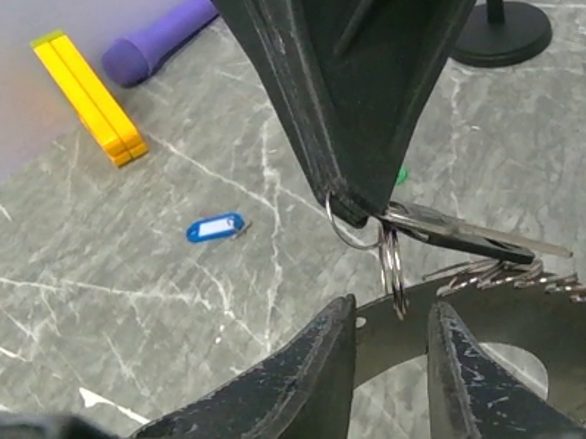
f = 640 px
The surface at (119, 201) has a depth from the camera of 61.3 cm.
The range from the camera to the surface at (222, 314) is 47.7 cm.
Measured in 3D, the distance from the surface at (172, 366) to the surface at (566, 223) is 29.7 cm.
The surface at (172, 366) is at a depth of 45.7 cm.
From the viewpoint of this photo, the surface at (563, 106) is 53.1 cm away.
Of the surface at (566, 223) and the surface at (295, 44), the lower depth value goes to the surface at (295, 44).
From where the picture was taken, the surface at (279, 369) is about 10.1 cm away.
